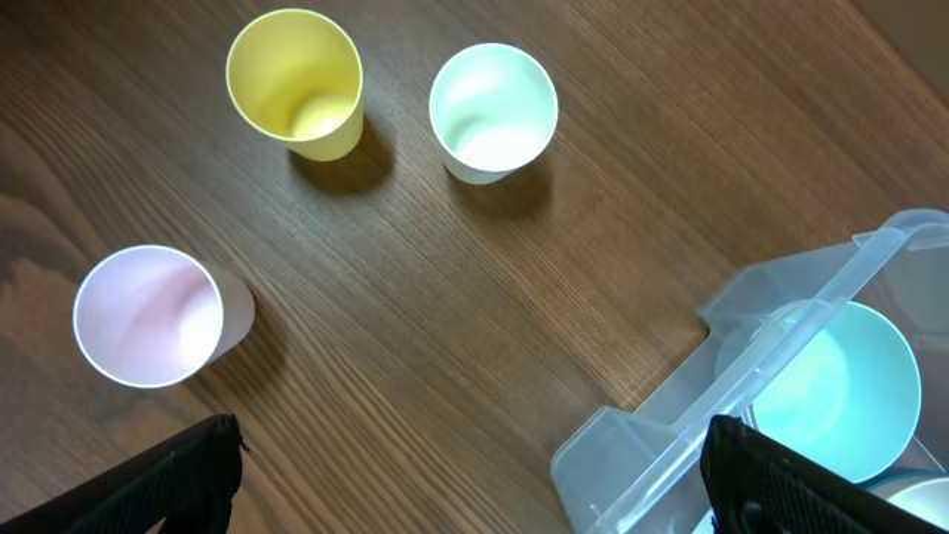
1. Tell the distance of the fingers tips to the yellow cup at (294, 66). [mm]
Approximately 305 mm
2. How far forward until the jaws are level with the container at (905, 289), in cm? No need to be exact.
Approximately 19 cm
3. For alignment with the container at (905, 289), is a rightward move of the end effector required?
Yes
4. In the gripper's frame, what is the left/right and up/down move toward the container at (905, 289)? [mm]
266 mm right, 70 mm down
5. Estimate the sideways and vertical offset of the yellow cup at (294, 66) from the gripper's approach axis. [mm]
121 mm left, 52 mm up
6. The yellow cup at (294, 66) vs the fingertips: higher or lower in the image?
Higher
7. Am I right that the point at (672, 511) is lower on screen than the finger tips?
Yes
